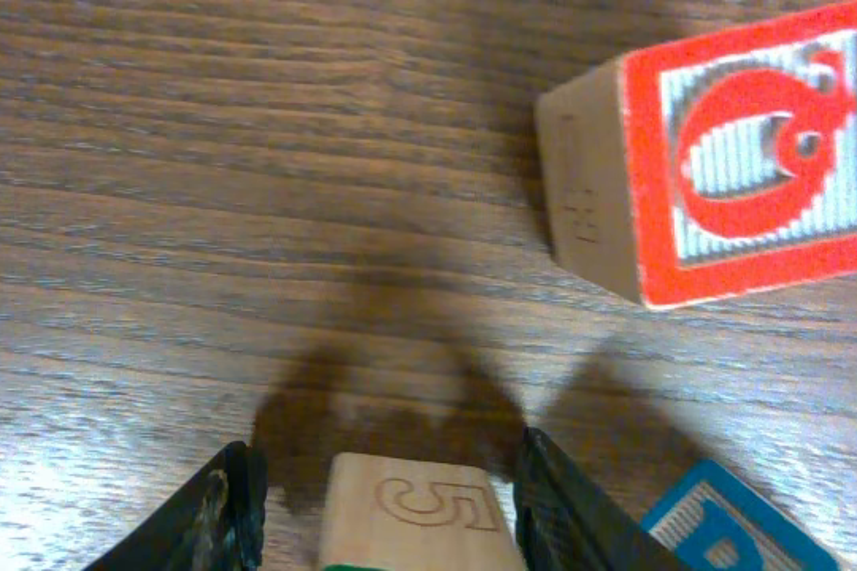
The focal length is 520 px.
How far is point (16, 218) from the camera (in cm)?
9.2
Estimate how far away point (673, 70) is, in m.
0.056
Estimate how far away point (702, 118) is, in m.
0.057
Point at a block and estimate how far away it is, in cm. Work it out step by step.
Pixel: (707, 137)
Edge pixels: (699, 37), (746, 292)
Size in the image = √((746 - 699)² + (292 - 37)²) = 259 px
Physical size ≈ 3.0 cm
Depth = focal length · physical size / size in the image = 520 · 3.0 / 259 = 6.0 cm
